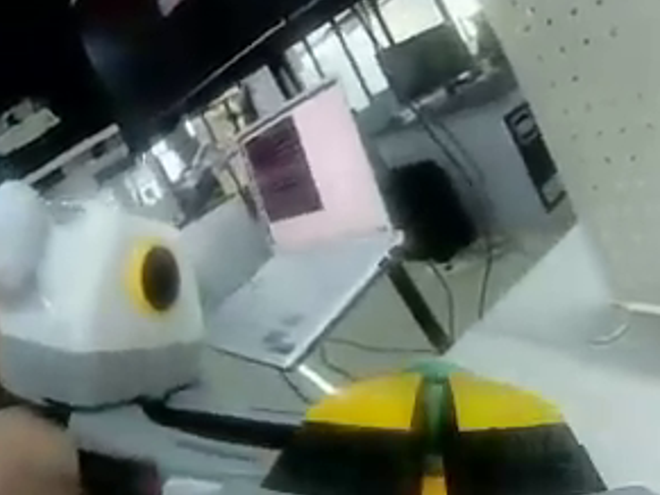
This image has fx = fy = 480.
- Could you estimate how far the surface at (359, 439) is from the camera? Reply in plain English.
- It's about 84 millimetres away.
- Compute the depth of the surface at (470, 80) in camera coordinates. Reply in plain English.
- Maybe 2711 millimetres.
- From the camera's point of view, is the surface at (334, 457) more than 50 millimetres away? Reply YES or NO.
- YES.
- I'd like to know the distance between the surface at (470, 80) and the surface at (341, 439). Reply in plain English.
- Just about 2953 millimetres.
- How long would a straight line from the surface at (590, 210) to the surface at (200, 407) be? Reply in plain English.
- Straight line: 383 millimetres.
- How far back from the lens is the surface at (341, 439)? Reply in plain English.
- Close to 84 millimetres.
